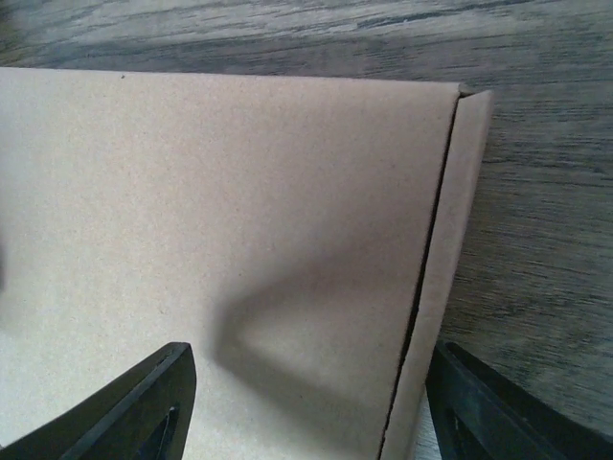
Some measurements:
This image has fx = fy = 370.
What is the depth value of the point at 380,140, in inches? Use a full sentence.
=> The point at 380,140 is at a depth of 3.4 inches.
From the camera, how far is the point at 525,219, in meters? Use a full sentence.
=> The point at 525,219 has a depth from the camera of 0.094 meters.
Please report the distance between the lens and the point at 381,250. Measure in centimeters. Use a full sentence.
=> Along the camera's viewing axis, the point at 381,250 is 8.8 centimeters out.
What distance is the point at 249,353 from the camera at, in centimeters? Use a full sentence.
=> Seen from the camera, the point at 249,353 lies at a depth of 10.2 centimeters.
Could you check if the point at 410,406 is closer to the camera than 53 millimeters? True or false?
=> False.
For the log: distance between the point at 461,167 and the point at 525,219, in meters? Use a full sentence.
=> From the point at 461,167 to the point at 525,219 it is 0.028 meters.
